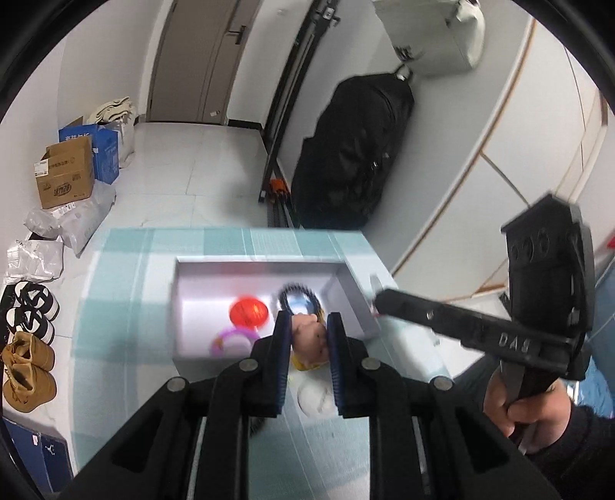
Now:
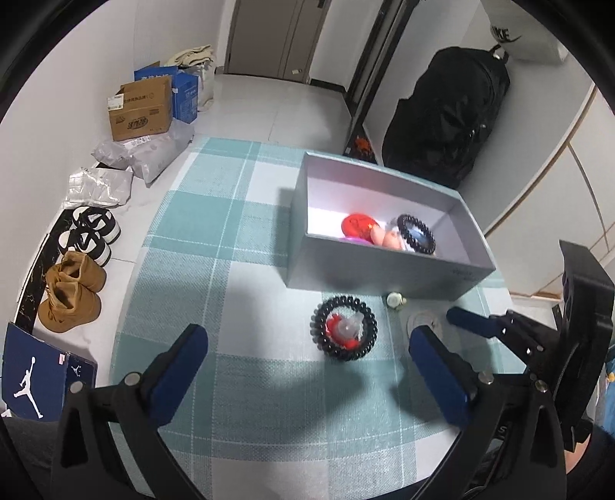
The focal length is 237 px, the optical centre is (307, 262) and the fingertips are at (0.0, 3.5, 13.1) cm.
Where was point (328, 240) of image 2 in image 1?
[197, 358]
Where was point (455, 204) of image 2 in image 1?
[340, 266]
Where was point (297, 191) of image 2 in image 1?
[171, 304]
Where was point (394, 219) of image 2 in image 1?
[280, 292]
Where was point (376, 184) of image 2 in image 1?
[253, 269]
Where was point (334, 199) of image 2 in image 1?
[214, 292]
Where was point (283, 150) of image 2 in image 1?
[174, 235]
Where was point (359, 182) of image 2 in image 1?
[233, 272]
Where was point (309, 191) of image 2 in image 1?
[185, 297]
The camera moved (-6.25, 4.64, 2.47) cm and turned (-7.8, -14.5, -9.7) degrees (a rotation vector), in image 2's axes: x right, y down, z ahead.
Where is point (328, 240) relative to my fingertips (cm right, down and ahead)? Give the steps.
Match in image 1: (197, 358)
Lens distortion: too large to triangulate
Depth by eye ≈ 13.8 cm
Right of the camera = (x - centre x) × depth / focal length = (328 - 307) × 13.8 / 237 = 1.2 cm
Down from the camera = (y - centre y) × depth / focal length = (240 - 262) × 13.8 / 237 = -1.3 cm
From the fingertips = (right, down, depth) - fingertips = (1.2, -1.3, 13.8) - (0.0, 3.5, 13.1) = (1.2, -4.8, 0.7) cm
Between the fingers? no
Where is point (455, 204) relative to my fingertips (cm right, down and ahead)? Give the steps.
Match in image 1: (340, 266)
Lens distortion: too large to triangulate
Depth by eye ≈ 22.9 cm
Right of the camera ≈ 17.0 cm
Down from the camera ≈ -6.7 cm
From the fingertips = (right, down, depth) - fingertips = (17.0, -6.7, 22.9) - (0.0, 3.5, 13.1) = (17.0, -10.2, 9.8) cm
Between the fingers? no
